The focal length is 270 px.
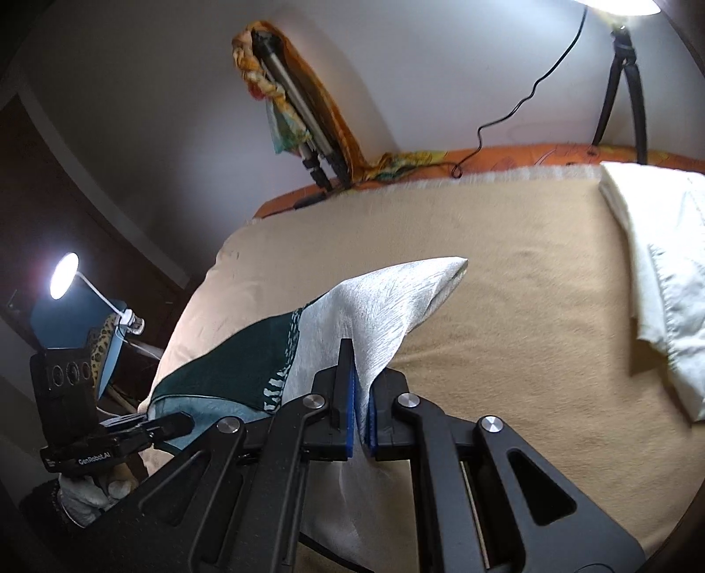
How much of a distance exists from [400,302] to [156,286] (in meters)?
1.769

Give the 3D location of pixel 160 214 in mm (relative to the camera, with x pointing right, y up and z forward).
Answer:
(-868, 295, 967)

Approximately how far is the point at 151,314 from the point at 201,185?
1.063 m

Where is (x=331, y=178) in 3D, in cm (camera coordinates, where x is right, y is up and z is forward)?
(-4.6, 18.9, 48.0)

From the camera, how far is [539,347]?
0.165 metres

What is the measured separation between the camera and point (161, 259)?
4.591 feet

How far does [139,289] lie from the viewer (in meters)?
1.240

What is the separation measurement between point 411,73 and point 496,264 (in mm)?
286

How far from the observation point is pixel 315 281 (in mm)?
336

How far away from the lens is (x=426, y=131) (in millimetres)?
371

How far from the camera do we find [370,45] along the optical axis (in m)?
0.274

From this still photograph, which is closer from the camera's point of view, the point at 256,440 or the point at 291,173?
the point at 256,440

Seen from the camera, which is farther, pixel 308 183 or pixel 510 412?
pixel 308 183

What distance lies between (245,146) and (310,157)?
19.7 centimetres

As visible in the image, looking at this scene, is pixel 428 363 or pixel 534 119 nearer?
pixel 428 363

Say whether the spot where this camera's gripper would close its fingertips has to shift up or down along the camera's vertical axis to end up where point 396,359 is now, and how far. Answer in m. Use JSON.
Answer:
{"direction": "down", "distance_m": 0.028}

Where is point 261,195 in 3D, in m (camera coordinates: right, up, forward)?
(-0.238, 0.218, 0.643)

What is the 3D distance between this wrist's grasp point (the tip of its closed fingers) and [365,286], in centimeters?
3.6

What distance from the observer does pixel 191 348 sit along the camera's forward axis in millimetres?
401

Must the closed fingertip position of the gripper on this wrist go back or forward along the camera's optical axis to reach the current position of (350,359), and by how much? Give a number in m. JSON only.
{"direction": "back", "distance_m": 0.024}

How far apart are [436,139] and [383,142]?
0.091 meters

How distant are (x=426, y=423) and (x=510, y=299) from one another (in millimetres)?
170

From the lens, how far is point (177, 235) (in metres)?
1.078

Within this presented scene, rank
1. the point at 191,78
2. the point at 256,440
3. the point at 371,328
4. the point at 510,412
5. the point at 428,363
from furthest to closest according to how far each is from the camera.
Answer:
the point at 191,78 > the point at 428,363 > the point at 510,412 > the point at 371,328 > the point at 256,440

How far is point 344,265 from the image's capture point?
0.328 meters

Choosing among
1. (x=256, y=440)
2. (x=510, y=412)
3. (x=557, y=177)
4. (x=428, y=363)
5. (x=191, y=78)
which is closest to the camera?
(x=256, y=440)

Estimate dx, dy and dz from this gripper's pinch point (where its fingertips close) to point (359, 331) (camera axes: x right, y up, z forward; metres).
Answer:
(0.000, 0.015, -0.013)
